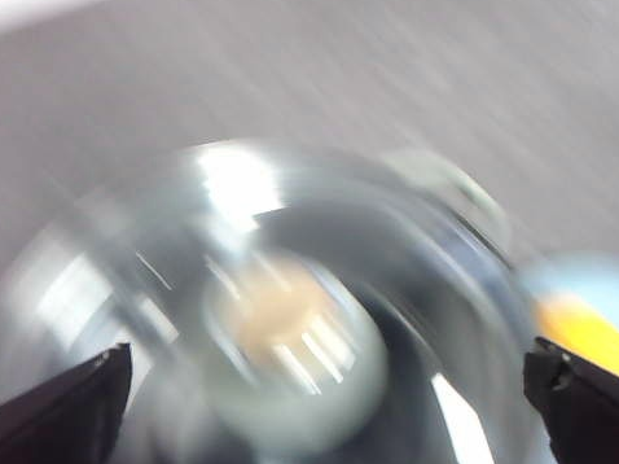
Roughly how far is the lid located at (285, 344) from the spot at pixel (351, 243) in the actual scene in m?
0.101 m.
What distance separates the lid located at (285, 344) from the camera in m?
0.236 m.
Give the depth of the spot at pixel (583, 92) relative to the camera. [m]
0.522 m.
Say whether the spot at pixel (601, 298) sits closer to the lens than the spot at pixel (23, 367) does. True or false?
False.
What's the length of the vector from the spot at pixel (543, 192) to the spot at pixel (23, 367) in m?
0.383 m.
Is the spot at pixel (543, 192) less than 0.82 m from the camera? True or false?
True.
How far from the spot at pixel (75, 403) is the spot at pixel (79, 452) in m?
0.010 m.
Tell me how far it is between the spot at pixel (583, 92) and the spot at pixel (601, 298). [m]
0.209 m.
